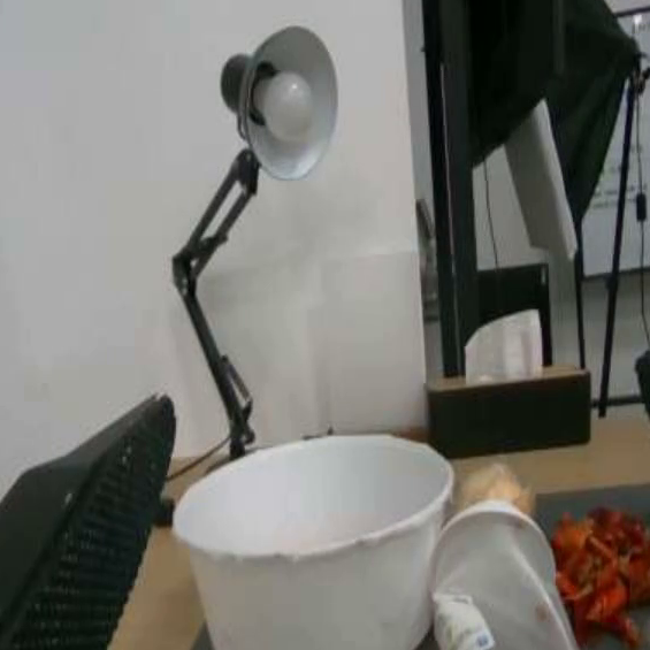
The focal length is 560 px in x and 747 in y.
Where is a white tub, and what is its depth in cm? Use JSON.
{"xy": [304, 576], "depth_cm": 35.8}
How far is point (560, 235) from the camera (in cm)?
134.1
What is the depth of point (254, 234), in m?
0.887
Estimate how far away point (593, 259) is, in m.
2.583
